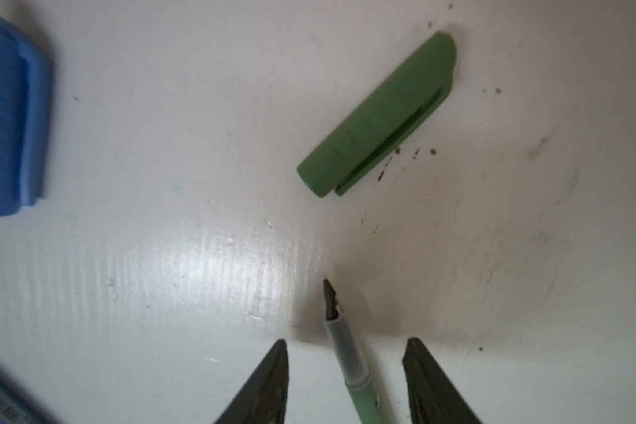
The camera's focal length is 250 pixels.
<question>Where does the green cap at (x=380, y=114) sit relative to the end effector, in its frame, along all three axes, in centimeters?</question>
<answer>To get to the green cap at (x=380, y=114): 1.1 centimetres to the right, 7.9 centimetres up and 1.5 centimetres forward.</answer>
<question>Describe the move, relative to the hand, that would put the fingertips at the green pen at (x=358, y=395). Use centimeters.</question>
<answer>Looks like 0.5 centimetres to the right, 2.2 centimetres down and 0.2 centimetres back.</answer>
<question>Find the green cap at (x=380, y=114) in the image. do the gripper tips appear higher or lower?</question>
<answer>The gripper tips are lower in the image.</answer>
